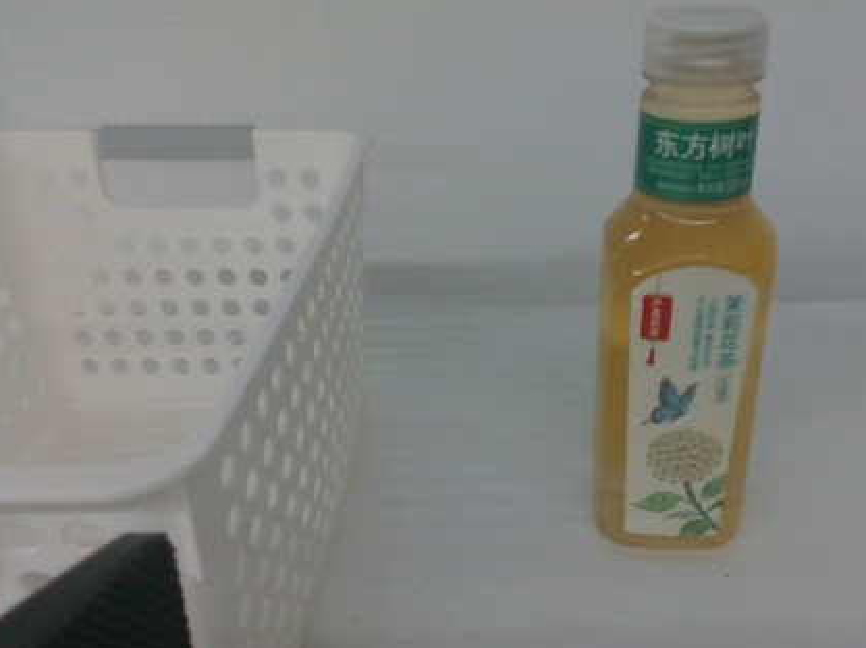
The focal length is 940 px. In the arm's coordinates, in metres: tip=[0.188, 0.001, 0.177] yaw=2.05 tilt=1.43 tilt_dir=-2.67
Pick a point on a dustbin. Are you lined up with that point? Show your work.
Dustbin: pixel (121, 414)
Where the gripper would land if lowered vertically: below the image
Gap right in the image ≈ -0.195 m
Gap up in the image ≈ 0.309 m
Image right, in the arm's axes = (cos(yaw), sin(yaw)) = (cos(2.05), sin(2.05)) = (-0.461, 0.887)
Image up, in the arm's axes = (-sin(yaw), cos(yaw)) = (-0.887, -0.461)
Move = gap right × image right + gap up × image up = -0.195 × (-0.461, 0.887) + 0.309 × (-0.887, -0.461) = (-0.184, -0.315) m
Target = tip + move = (0.188, 0.001) + (-0.184, -0.315) = (0.004, -0.314) m
Distance to move = √((-0.184)² + (-0.315)²) = 0.365 m
Lined up (within 0.02 m)? 0.365 ≥ 0.02, so no
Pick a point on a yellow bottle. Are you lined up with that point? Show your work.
Yellow bottle: pixel (684, 291)
Where the gripper would land if lowered vertically: below the image
Gap right in the image ≈ 0.055 m
Gap up in the image ≈ 0.195 m
Image right, in the arm's axes = (cos(yaw), sin(yaw)) = (cos(2.05), sin(2.05)) = (-0.461, 0.887)
Image up, in the arm's axes = (-sin(yaw), cos(yaw)) = (-0.887, -0.461)
Move = gap right × image right + gap up × image up = 0.055 × (-0.461, 0.887) + 0.195 × (-0.887, -0.461) = (-0.198, -0.041) m
Target = tip + move = (0.188, 0.001) + (-0.198, -0.041) = (-0.010, -0.040) m
Distance to move = √((-0.198)² + (-0.041)²) = 0.202 m
Lined up (within 0.02 m)? 0.202 ≥ 0.02, so no
